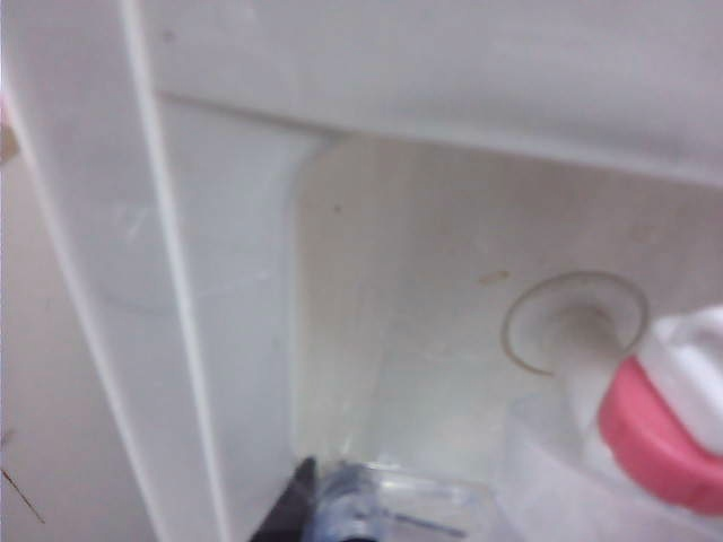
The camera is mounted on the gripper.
What's the depth of point (32, 510) in this frame? Tell me briefly.

The estimated depth of point (32, 510) from the camera is 21.1 cm.

What's the depth of point (37, 449) in this frame? Tell me briefly.

The estimated depth of point (37, 449) from the camera is 20.1 cm.

What's the depth of point (34, 505) in this frame? Tell me briefly.

The estimated depth of point (34, 505) from the camera is 21.1 cm.

What's the depth of point (61, 505) in this frame? Tell me briefly.

The estimated depth of point (61, 505) from the camera is 21.3 cm.

How far apart, point to point, are point (37, 449) and point (34, 505)? Tell me briefly.

The straight-line distance between point (37, 449) and point (34, 505) is 2.9 cm.

